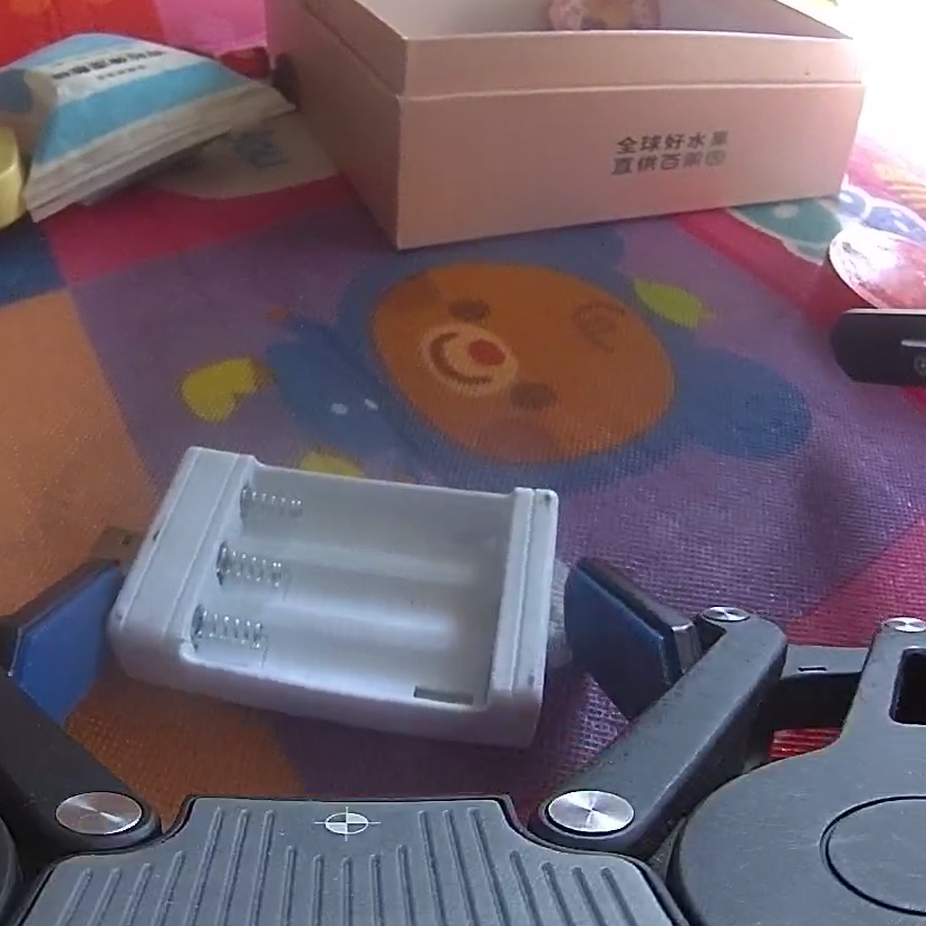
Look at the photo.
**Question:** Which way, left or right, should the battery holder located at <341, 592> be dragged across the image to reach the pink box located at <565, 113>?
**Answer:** Right.

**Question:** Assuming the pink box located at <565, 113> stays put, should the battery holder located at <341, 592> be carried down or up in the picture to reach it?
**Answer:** Up.

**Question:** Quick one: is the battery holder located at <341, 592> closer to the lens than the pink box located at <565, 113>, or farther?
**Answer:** Closer.

